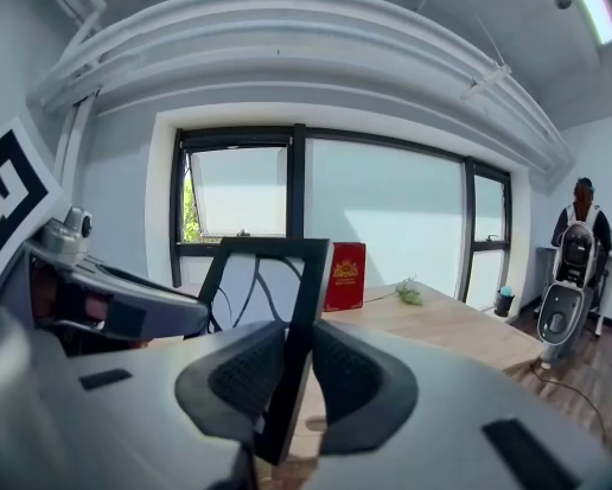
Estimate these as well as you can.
Prompt: What is the depth value of pixel (281, 147)?
Response: 118.5cm

Prompt: Depth estimate for pixel (330, 305), please.
Response: 68.8cm

Prompt: Calculate the distance from pixel (281, 147) to pixel (330, 305).
Response: 110.2cm

